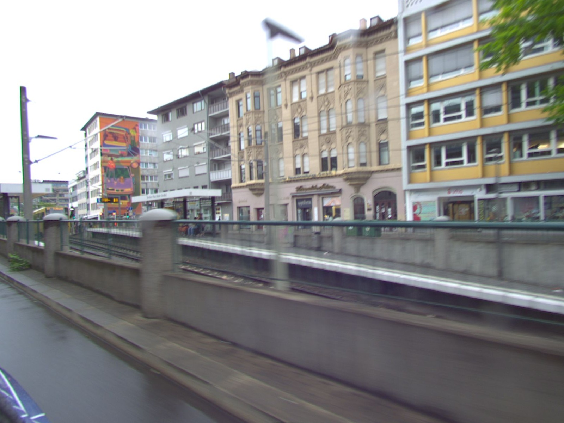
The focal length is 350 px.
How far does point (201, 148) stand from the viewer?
45.7m

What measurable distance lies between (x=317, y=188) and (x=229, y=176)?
513 inches

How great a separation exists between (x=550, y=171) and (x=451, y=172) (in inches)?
237

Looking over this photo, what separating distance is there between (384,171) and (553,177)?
37.6 feet

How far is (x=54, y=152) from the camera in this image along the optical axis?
491 inches

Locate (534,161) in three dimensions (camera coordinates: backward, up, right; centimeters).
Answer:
(-2275, 315, 1654)

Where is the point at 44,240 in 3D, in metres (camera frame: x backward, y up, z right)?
(-8.82, -0.70, -5.88)

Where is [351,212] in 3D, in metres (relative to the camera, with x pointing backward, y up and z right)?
(-31.68, -0.05, 6.29)

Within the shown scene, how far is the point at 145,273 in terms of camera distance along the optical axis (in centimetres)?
1648

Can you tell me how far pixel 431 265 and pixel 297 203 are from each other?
23.5 meters

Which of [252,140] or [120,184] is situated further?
[120,184]

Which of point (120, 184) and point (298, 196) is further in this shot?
point (120, 184)

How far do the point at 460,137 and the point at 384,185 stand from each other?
6819 mm

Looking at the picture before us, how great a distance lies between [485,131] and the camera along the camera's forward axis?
24022 millimetres

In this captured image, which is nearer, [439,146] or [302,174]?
[439,146]

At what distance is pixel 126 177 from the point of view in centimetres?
7454

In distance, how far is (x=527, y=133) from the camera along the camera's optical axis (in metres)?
23.0

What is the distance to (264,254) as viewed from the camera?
1555 cm

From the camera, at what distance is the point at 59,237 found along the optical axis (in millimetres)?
8026

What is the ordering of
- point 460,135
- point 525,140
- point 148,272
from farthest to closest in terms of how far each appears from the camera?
1. point 525,140
2. point 460,135
3. point 148,272

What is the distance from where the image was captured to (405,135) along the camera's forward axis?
2768 centimetres

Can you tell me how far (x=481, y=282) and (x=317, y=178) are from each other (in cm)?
2375

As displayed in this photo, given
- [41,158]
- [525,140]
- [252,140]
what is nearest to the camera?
[41,158]
